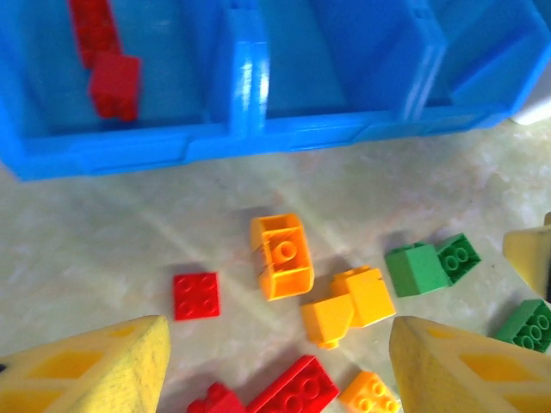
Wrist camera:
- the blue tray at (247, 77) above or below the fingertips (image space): above
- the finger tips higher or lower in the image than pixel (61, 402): higher
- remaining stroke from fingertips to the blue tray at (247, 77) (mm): 163
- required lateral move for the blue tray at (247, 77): left
